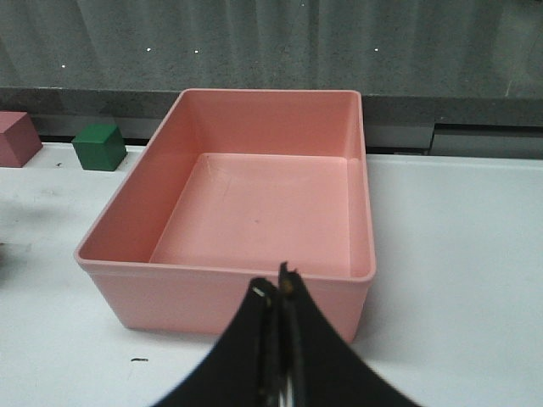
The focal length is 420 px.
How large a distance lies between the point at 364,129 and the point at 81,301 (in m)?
0.424

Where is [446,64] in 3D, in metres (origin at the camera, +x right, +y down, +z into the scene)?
(0.261, -0.189, 0.618)

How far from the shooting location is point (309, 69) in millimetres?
633

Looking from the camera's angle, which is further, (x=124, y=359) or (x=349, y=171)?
(x=349, y=171)

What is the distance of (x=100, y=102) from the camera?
61.8 cm

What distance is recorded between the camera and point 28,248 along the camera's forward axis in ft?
1.625

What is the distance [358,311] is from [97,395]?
0.229m

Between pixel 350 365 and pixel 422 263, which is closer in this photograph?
pixel 350 365

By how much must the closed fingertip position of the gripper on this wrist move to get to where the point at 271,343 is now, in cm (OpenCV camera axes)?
(-0.2, 0.0, -2.7)

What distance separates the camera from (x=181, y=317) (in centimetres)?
37.3

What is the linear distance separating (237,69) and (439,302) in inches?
17.06

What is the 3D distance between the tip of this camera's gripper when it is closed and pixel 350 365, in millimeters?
46

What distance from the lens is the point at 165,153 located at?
50.2cm

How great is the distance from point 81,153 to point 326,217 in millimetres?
357

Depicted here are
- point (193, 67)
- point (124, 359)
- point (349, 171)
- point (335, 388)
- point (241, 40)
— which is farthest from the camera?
point (241, 40)

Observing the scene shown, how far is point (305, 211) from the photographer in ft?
1.700

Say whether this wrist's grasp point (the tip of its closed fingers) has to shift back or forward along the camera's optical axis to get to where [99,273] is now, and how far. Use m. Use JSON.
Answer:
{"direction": "forward", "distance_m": 0.224}

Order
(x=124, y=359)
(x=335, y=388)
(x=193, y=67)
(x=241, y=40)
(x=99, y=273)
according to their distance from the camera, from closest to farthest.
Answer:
1. (x=335, y=388)
2. (x=99, y=273)
3. (x=124, y=359)
4. (x=193, y=67)
5. (x=241, y=40)

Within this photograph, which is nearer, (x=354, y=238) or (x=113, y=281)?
(x=113, y=281)

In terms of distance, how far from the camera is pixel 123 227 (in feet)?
1.345

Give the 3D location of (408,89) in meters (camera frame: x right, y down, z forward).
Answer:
(0.187, -0.139, 0.562)

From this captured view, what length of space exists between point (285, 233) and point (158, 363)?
195 mm

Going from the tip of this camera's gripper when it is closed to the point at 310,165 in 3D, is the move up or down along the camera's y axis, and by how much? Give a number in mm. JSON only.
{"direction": "up", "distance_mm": 72}

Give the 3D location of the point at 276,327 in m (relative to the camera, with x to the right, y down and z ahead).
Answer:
(0.002, 0.030, 0.095)

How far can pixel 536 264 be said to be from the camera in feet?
1.448

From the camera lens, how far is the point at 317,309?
9.3cm

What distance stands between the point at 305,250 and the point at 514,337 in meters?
0.211
